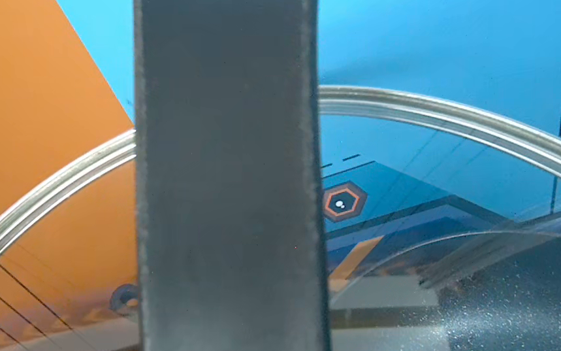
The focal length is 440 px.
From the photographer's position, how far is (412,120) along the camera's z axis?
0.175 metres

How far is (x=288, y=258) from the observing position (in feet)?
0.236

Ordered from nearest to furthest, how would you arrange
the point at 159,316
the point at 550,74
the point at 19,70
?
the point at 159,316 → the point at 19,70 → the point at 550,74

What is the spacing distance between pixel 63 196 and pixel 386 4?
240 mm

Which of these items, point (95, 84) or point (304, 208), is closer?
point (304, 208)

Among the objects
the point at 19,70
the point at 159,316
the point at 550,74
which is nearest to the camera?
the point at 159,316

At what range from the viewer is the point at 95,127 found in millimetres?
337

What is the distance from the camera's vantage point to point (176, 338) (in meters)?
0.069

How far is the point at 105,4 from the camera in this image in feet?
0.938

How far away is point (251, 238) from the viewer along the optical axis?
0.238 ft

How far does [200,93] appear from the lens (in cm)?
7.7

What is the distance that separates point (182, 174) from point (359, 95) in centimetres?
11.5

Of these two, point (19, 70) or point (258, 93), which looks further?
point (19, 70)

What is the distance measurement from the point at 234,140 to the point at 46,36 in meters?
0.277

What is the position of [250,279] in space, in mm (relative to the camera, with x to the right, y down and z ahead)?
(-5, 16, 71)

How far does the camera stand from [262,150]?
7.5 cm

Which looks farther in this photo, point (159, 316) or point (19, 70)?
point (19, 70)

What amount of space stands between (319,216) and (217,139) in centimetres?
2.1

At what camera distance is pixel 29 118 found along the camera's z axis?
32.7 cm

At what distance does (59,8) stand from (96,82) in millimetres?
51

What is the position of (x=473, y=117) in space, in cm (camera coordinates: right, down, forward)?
(6.8, -1.8, 16.3)

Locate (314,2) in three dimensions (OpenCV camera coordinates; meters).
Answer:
(0.006, -0.029, 0.082)
